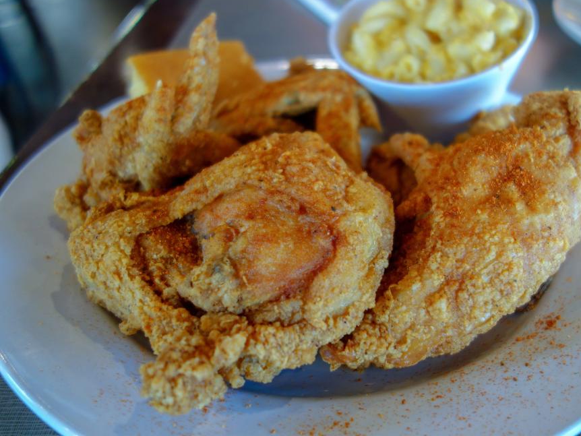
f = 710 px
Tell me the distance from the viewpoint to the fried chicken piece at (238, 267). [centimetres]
25.8 centimetres
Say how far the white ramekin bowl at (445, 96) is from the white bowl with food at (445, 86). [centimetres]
0.7 centimetres
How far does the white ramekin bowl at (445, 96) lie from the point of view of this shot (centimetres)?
35.1 centimetres
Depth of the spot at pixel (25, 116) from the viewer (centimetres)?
50.4 centimetres
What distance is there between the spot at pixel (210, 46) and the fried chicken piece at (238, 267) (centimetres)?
10.2 centimetres
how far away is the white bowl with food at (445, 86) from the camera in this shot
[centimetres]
34.4 centimetres
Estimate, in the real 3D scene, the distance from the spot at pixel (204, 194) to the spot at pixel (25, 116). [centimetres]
28.8 centimetres
